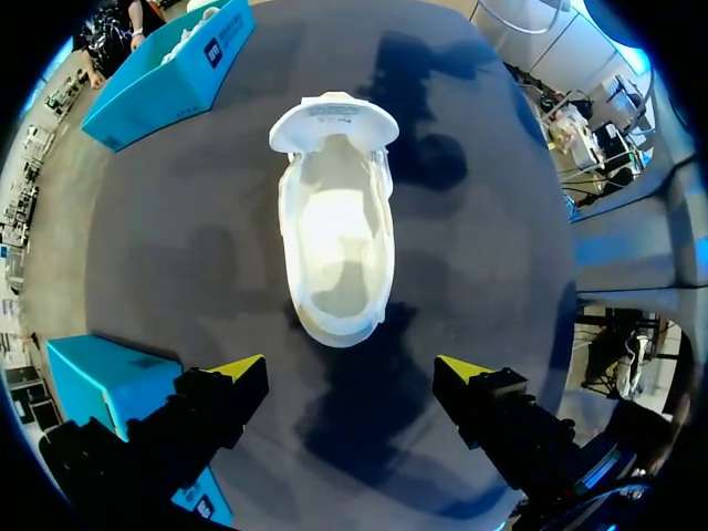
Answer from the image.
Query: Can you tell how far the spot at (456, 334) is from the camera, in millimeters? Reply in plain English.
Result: The spot at (456, 334) is at a depth of 262 millimeters.
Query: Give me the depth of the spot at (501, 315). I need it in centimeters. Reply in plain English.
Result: The distance from the camera to the spot at (501, 315) is 26.5 centimeters.
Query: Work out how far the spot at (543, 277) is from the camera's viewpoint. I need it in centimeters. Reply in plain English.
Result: The camera sees the spot at (543, 277) at a depth of 27.2 centimeters.
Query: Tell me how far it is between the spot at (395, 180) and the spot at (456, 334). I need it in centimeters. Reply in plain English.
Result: Taking depth into account, the spot at (395, 180) and the spot at (456, 334) are 20.6 centimeters apart.
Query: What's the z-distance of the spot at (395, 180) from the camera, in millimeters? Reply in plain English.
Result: The estimated depth of the spot at (395, 180) from the camera is 274 millimeters.
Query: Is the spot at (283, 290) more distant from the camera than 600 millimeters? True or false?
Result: False
